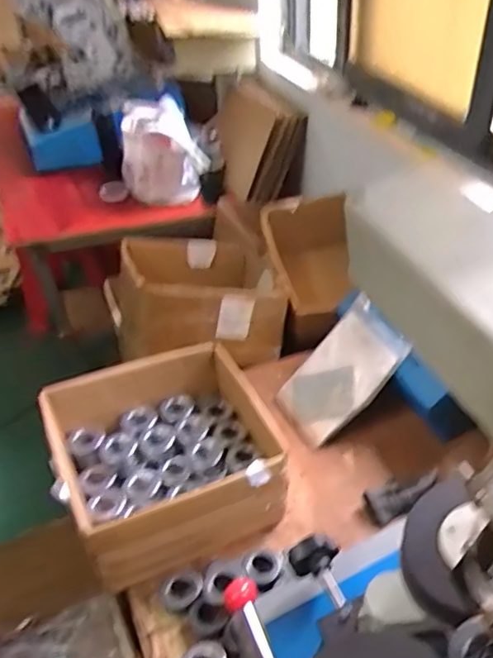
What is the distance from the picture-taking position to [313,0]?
1.94m

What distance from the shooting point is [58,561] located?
1.03 metres

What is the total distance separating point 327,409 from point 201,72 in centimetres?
135.9

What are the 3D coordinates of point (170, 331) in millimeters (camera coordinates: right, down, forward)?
(-142, 17, 1211)

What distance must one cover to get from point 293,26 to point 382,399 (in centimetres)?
141.1

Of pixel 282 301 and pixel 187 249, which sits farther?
pixel 187 249

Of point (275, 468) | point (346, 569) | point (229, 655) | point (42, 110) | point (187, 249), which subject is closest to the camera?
point (346, 569)

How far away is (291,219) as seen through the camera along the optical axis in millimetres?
1483

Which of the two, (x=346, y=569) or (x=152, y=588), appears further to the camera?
(x=152, y=588)

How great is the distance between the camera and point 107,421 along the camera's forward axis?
1.09 meters

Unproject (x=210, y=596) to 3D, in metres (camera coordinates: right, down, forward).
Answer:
(-0.050, 0.398, 0.791)

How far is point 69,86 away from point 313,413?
60.96 inches

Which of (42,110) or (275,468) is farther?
(42,110)

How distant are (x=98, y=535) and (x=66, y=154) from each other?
4.925 ft

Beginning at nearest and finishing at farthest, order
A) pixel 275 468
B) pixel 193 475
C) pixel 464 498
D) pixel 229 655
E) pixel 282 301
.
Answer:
pixel 464 498
pixel 229 655
pixel 275 468
pixel 193 475
pixel 282 301

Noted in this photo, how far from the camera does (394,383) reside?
3.415 ft

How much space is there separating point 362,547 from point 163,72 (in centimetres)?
184.0

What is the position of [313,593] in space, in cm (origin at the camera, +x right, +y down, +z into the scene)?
(8.2, 32.6, 63.2)

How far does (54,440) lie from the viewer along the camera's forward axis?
3.059 ft

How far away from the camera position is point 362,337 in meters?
1.12

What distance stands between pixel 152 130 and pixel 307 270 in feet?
2.12

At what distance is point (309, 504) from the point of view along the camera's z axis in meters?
0.98

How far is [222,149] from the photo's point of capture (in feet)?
6.49
